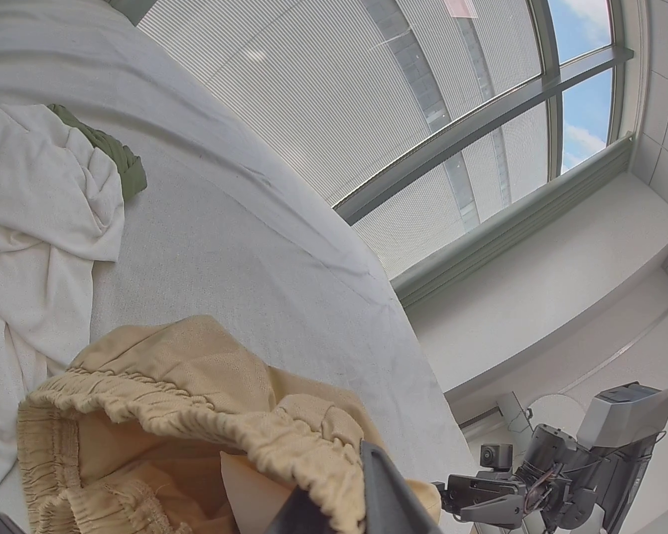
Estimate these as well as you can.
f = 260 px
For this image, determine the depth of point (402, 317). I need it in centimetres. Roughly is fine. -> About 122 cm.
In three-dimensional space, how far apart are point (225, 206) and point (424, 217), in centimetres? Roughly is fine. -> About 144 cm.
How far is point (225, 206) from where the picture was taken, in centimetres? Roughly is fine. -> About 43 cm.
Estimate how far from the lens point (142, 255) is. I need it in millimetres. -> About 236 mm.
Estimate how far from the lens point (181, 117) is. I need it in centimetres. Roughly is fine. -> About 48 cm.
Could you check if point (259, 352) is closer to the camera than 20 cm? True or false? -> False.
